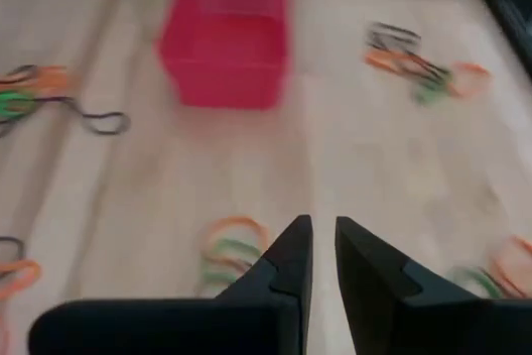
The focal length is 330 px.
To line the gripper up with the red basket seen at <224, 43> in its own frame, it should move 0.100 meters left and 0.066 meters up.
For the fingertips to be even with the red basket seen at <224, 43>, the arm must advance 0.344 meters.
